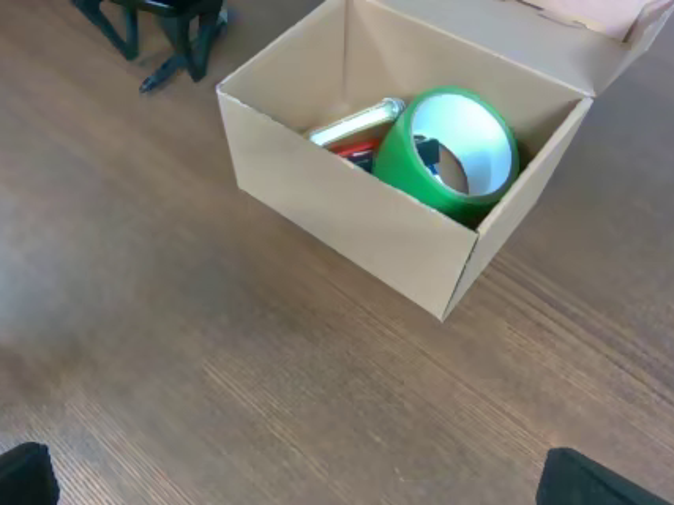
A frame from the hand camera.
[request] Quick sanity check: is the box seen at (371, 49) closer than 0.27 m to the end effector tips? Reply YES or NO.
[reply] NO.
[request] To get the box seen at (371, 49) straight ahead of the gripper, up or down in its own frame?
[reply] To aim directly at the box seen at (371, 49), the end effector must shift, in its own frame, up.
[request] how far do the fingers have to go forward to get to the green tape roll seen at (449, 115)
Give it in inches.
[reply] Approximately 12.3 in.
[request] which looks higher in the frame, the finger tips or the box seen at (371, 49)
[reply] In the frame, the box seen at (371, 49) appears higher than the finger tips.
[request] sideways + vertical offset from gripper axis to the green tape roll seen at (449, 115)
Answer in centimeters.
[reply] It's 10.6 cm right and 2.8 cm up in the gripper's frame.
